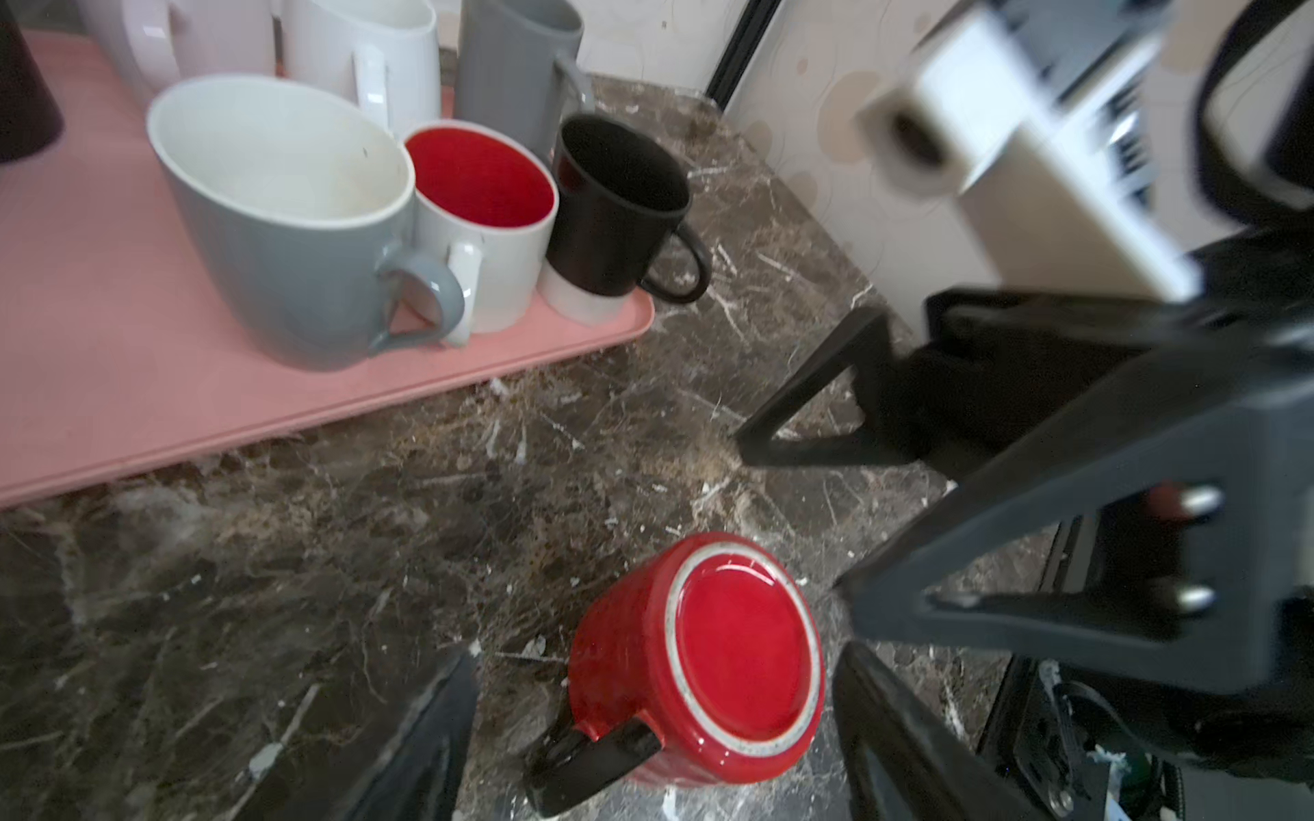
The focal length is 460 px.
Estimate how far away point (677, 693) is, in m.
0.153
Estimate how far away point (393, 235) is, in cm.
18.8
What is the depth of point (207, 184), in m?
0.180
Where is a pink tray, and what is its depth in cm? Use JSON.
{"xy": [139, 383], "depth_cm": 20.3}
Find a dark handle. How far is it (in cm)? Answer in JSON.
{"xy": [686, 235], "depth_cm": 29.0}
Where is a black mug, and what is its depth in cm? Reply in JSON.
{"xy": [650, 186], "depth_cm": 31.9}
